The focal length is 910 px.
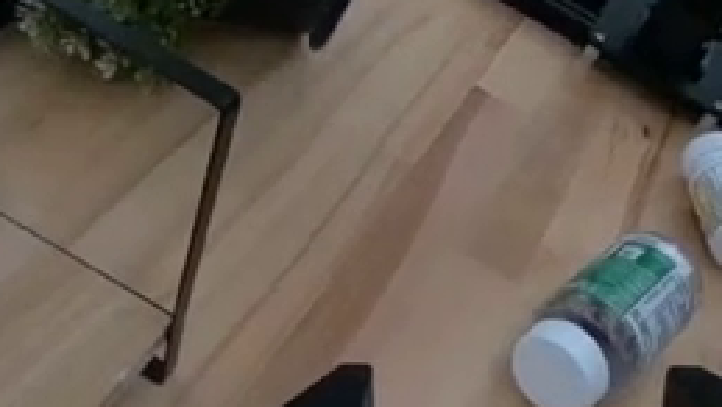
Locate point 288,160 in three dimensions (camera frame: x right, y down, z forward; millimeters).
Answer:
(-42, -25, 550)

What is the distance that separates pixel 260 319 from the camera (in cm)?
46.9

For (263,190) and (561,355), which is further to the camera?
(263,190)

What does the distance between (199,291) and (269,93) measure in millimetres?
164

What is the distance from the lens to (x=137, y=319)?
399 mm

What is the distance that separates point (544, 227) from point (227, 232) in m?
0.20

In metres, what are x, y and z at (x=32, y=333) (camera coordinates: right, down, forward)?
(-0.134, 0.054, 0.381)

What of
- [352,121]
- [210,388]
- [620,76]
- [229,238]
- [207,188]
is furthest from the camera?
[620,76]

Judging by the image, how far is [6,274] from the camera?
0.40 metres

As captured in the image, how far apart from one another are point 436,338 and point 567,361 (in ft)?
0.26

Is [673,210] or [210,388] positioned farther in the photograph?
[673,210]

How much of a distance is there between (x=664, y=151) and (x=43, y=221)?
438 millimetres

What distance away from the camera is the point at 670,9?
68.7cm

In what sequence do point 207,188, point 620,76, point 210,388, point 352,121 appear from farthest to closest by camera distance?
point 620,76
point 352,121
point 210,388
point 207,188

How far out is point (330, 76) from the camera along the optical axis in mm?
613

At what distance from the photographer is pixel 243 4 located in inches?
23.29

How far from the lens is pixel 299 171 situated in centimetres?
54.7

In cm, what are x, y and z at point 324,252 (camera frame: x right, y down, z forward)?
(-1.9, 2.8, 51.1)

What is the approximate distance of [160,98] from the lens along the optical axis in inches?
21.80

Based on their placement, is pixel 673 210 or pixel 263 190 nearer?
pixel 263 190

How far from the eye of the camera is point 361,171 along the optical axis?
0.56 meters

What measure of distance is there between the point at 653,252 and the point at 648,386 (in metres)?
0.08

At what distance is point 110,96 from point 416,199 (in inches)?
7.46
